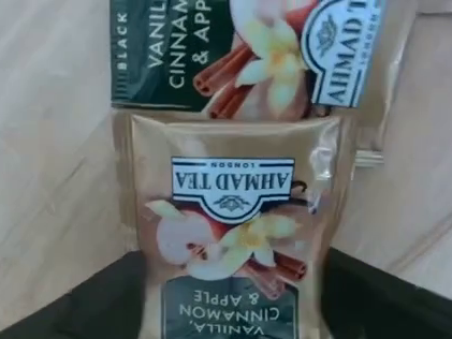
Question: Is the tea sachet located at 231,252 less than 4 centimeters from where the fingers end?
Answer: yes

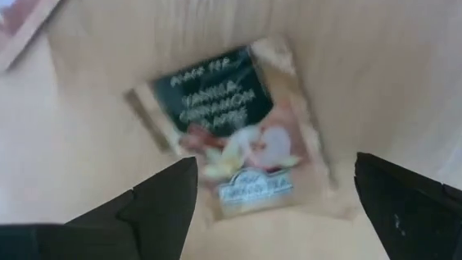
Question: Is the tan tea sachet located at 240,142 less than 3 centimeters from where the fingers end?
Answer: yes

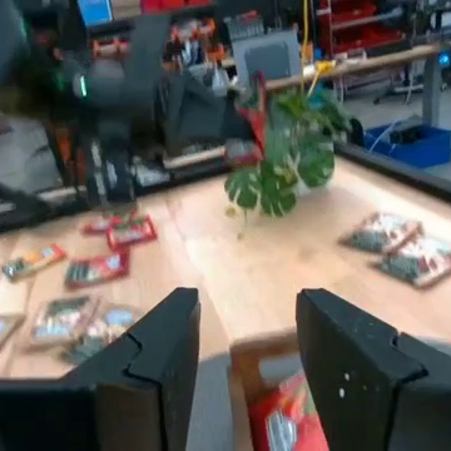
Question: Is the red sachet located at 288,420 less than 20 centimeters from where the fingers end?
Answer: yes

